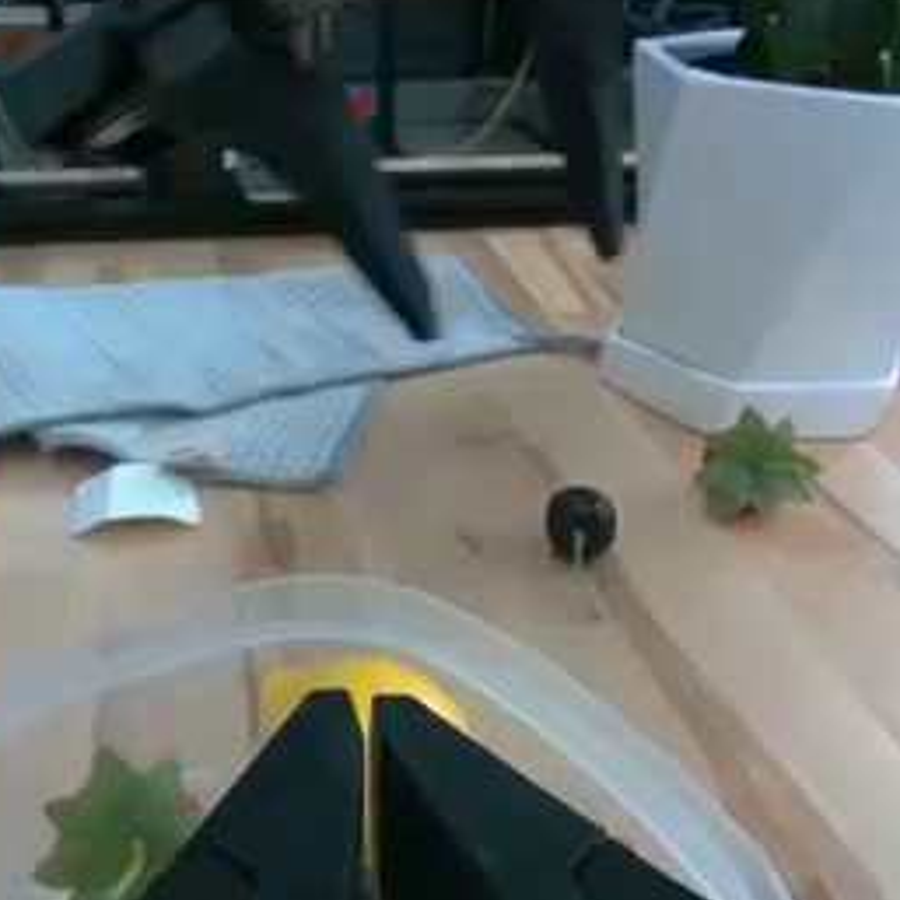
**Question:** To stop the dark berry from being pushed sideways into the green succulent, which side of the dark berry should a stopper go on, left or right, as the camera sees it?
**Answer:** Right.

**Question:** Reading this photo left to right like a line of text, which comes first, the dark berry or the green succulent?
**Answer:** The dark berry.

